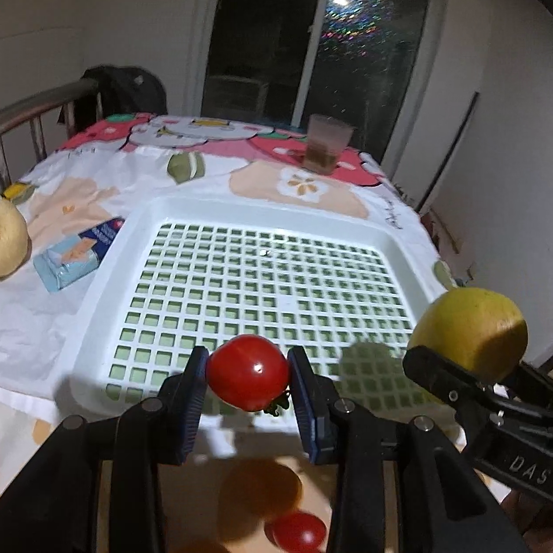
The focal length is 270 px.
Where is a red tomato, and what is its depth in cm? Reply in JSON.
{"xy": [247, 371], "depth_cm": 10.0}
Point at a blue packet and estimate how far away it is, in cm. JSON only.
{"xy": [69, 260], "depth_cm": 21.6}
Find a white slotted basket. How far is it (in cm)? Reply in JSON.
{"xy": [191, 272], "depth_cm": 24.2}
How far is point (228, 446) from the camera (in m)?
0.12
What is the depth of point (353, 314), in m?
0.24
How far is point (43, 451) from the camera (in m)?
0.05
